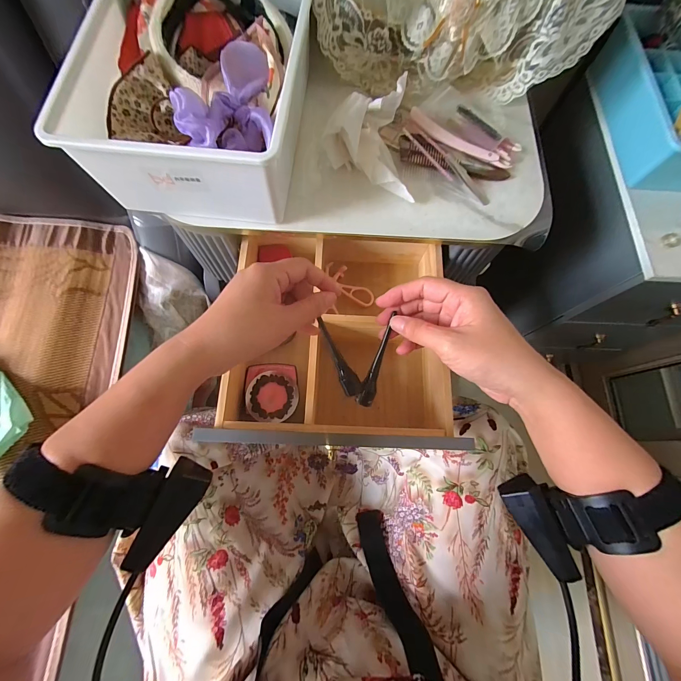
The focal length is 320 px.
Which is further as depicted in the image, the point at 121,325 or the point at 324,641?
the point at 121,325

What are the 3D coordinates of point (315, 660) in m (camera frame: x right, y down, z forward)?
(-0.024, 0.309, 0.307)

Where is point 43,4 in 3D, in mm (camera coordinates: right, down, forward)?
(-304, -344, 326)

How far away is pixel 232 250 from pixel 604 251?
0.582 meters

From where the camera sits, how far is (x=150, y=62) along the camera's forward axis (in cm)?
29.0

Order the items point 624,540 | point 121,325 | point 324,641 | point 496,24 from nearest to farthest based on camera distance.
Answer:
point 624,540 → point 324,641 → point 496,24 → point 121,325

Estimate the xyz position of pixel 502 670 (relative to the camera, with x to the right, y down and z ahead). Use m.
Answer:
(0.175, 0.357, 0.344)

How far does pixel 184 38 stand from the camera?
1.097 ft

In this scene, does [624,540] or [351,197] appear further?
[351,197]

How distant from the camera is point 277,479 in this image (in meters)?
0.511

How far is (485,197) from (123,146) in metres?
0.387

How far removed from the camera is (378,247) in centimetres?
46.3

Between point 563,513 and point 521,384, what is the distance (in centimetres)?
10.2

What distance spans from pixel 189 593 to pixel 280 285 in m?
0.386

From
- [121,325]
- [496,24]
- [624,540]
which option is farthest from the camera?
[121,325]

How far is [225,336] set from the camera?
0.745 ft

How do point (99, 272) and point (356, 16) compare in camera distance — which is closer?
point (356, 16)

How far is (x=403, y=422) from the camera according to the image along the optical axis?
424 mm

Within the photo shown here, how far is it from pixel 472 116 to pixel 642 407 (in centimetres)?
88.1

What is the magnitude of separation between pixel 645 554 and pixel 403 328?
0.216 m

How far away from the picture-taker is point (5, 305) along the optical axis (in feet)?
1.640

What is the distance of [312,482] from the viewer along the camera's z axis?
21.40 inches

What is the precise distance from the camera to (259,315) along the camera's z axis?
23.8cm
